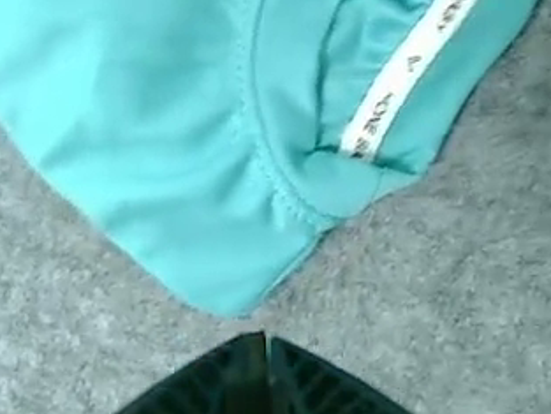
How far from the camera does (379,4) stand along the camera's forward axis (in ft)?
0.696

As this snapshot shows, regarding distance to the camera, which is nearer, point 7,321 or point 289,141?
point 289,141

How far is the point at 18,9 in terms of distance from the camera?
0.209 meters

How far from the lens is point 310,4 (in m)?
0.213

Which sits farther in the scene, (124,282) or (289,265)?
(124,282)

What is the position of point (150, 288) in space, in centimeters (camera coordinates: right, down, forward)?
(-4.0, 2.6, 25.7)

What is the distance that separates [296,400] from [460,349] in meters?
0.138

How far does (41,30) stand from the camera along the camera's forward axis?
0.209m

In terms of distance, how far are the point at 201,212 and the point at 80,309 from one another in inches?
2.71

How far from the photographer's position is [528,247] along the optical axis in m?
0.231

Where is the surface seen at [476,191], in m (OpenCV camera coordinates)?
(0.059, -0.005, 0.232)

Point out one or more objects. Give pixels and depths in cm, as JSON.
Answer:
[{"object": "teal shirt", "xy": [173, 25], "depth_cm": 21.1}]

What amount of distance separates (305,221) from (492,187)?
0.057m

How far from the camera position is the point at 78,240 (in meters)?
0.260

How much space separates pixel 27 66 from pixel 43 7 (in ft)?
0.053

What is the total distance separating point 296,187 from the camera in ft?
0.712

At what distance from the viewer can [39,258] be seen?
0.263m

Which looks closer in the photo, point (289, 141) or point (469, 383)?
point (289, 141)
